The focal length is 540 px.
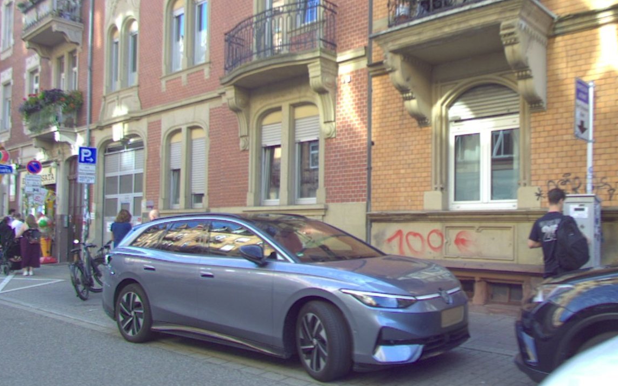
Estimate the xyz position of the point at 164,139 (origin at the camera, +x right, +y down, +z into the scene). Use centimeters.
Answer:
(-390, -141, 1519)

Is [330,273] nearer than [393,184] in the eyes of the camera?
Yes

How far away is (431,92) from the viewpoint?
8.84 metres

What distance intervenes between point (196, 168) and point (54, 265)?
28.2 feet

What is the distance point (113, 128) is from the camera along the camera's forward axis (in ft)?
56.6

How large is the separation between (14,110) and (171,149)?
489 inches

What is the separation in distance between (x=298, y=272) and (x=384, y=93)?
5388mm

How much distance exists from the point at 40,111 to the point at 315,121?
40.8 ft

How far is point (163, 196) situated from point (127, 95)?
3.61 meters

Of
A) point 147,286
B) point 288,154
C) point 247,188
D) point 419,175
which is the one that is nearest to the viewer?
point 147,286

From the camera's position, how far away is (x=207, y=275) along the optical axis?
5.80 meters

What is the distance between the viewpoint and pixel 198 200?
14586 millimetres

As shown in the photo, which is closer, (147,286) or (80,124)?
(147,286)

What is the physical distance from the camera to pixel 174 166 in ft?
49.5

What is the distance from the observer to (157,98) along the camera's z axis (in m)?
15.6

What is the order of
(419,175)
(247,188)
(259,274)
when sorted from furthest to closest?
(247,188)
(419,175)
(259,274)

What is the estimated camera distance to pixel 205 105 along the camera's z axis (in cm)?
1382

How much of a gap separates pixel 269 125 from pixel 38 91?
14035mm

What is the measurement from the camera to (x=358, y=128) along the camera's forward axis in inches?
393

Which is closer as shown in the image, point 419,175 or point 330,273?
point 330,273

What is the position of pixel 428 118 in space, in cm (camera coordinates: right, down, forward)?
(197, -120, 880)

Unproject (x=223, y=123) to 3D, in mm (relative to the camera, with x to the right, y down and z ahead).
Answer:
(-2001, -1592, 13056)

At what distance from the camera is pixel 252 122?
40.1 ft
